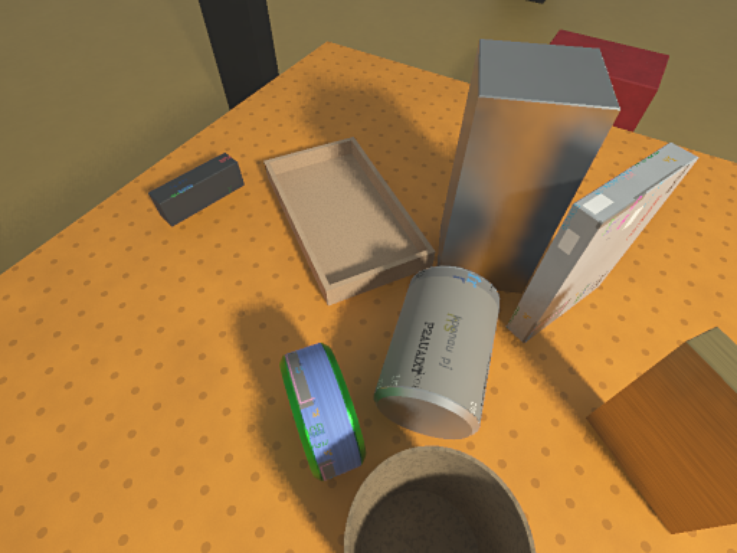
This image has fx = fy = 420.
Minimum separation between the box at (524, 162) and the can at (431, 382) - 3.2 cm
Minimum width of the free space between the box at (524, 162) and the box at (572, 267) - 1.6 cm
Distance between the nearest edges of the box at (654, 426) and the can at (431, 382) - 8.3 cm
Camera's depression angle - 54 degrees
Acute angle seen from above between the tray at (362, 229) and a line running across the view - 66 degrees
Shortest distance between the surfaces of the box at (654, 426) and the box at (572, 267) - 7.2 cm
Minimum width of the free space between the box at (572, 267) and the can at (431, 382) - 1.7 cm
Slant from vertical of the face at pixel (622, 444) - 0 degrees
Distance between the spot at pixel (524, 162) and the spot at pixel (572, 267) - 7.6 cm
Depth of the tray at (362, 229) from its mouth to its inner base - 1.9 cm
